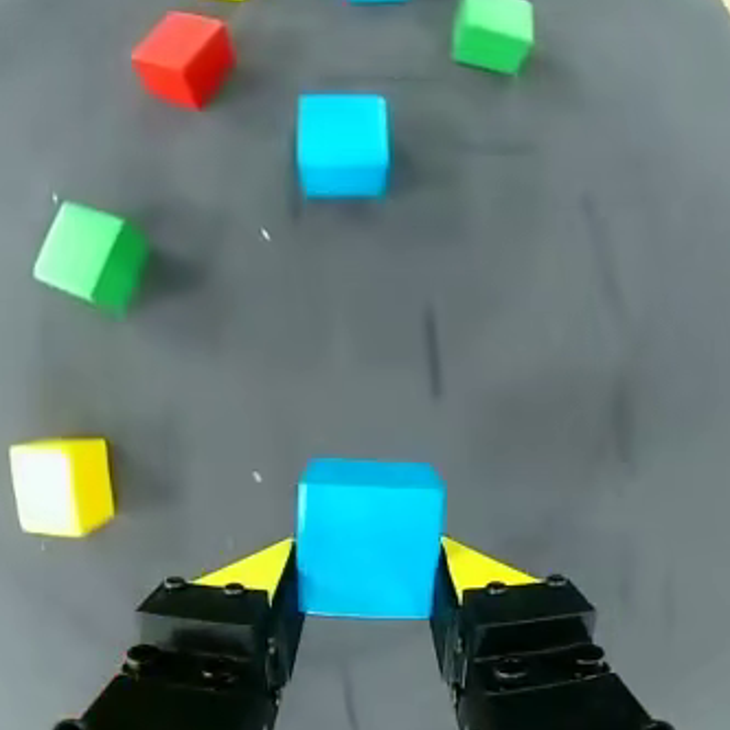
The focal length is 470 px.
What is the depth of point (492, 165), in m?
0.177
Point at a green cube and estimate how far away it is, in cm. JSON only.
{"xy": [492, 36], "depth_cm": 15.6}
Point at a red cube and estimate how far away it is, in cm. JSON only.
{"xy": [185, 58], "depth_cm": 13.7}
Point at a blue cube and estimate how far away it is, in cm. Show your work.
Position in the image: (371, 518)
Opposite edges: (297, 535), (440, 543)
Span in pixels = √((440 − 297)² + (543 − 535)²) = 143 px
Actual span ≈ 2.8 cm
Depth = focal length × actual span ÷ span in pixels = 470 × 2.8 ÷ 143 = 9.2 cm
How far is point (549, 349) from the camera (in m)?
0.176
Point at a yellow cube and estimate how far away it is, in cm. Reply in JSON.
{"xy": [64, 492], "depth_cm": 12.7}
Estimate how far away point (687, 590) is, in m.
0.179
